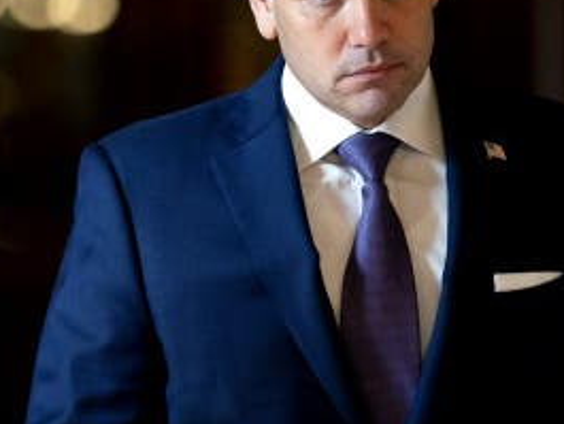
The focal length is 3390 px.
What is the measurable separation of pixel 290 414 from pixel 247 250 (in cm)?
17

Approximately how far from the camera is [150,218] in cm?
331

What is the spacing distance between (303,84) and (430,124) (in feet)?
0.58

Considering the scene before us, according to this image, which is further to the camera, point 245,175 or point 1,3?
point 1,3

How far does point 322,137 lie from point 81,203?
0.89 ft

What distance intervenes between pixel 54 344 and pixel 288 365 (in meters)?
0.33

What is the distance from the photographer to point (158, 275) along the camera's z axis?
326cm

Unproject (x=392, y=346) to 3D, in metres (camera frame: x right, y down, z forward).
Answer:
(0.11, 0.13, 3.22)

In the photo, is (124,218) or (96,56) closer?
(124,218)

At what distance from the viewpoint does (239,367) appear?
3209mm

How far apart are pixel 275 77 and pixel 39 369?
0.39m

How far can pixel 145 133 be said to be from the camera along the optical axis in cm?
343

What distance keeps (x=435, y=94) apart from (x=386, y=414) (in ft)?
1.29

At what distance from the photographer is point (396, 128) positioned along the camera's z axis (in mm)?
3307

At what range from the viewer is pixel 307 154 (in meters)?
3.38

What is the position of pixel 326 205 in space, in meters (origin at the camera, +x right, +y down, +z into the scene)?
(0.04, -0.01, 3.36)

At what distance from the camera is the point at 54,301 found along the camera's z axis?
3462mm

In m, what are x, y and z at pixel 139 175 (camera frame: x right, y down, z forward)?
(-0.14, -0.04, 3.37)

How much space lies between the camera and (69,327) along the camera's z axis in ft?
11.1

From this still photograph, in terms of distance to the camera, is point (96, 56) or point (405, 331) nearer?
point (405, 331)

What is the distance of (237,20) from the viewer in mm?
9876
